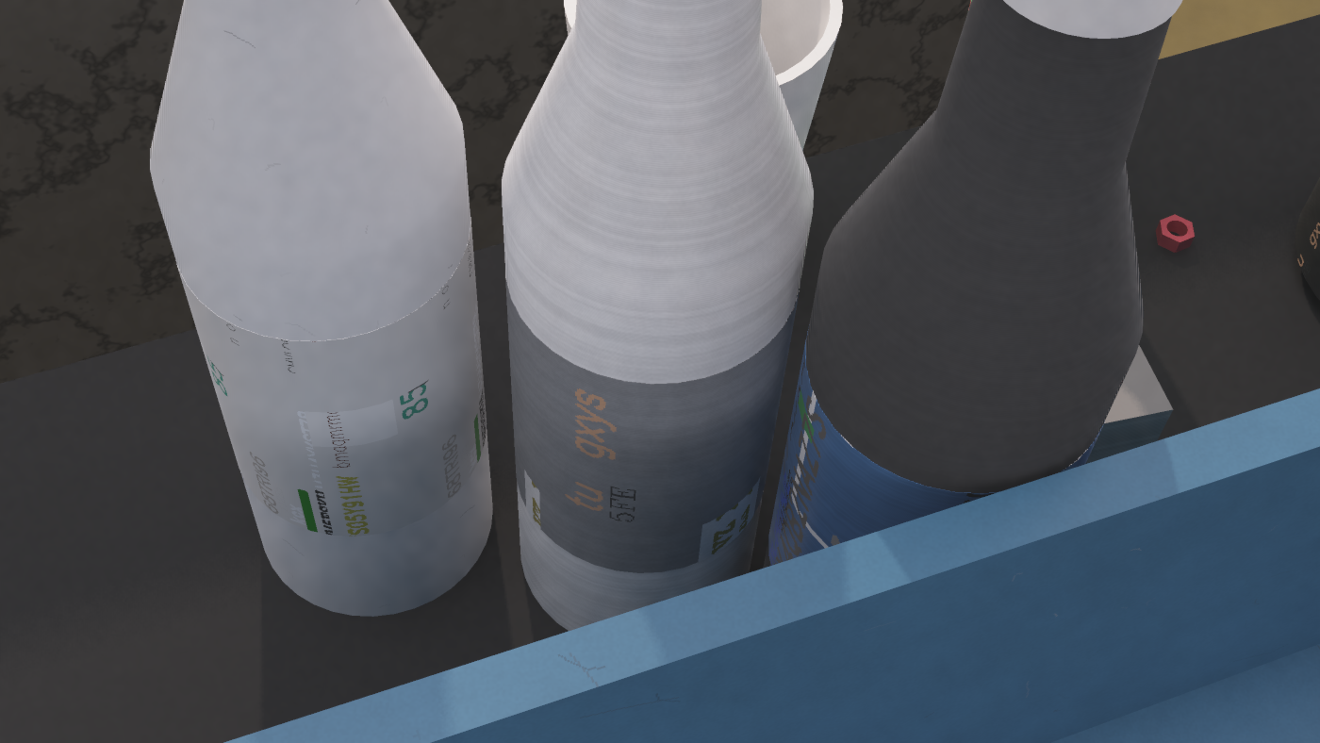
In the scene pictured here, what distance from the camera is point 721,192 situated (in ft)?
0.949

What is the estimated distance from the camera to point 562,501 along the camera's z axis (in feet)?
1.198

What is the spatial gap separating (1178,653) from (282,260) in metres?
0.221

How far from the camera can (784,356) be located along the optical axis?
34.4 centimetres

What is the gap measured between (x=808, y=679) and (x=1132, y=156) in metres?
0.273

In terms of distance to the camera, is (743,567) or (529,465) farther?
(743,567)

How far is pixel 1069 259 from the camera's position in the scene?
10.67 inches

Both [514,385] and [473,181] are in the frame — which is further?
[473,181]

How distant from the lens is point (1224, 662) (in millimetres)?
399

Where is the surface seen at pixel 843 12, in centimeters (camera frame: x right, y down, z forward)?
(9.6, -18.8, 86.5)

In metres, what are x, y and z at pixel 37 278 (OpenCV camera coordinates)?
(-0.297, -0.044, 0.790)

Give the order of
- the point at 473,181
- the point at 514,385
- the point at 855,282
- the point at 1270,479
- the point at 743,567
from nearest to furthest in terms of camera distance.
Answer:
the point at 855,282
the point at 1270,479
the point at 514,385
the point at 743,567
the point at 473,181

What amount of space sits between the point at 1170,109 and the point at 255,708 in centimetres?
33.7

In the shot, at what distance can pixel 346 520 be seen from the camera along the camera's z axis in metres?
0.376

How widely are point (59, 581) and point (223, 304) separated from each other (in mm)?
136

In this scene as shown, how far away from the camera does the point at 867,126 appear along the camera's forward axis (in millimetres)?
950

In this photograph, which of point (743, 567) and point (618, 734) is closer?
point (618, 734)

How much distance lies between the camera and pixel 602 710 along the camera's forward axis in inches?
11.19

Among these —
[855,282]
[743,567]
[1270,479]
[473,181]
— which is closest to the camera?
[855,282]

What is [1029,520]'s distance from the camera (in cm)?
29.8

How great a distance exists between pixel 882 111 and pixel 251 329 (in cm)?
67.1

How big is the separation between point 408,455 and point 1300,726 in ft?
0.742

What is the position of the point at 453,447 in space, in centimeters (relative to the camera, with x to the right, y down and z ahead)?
(-4.7, 1.7, 37.5)
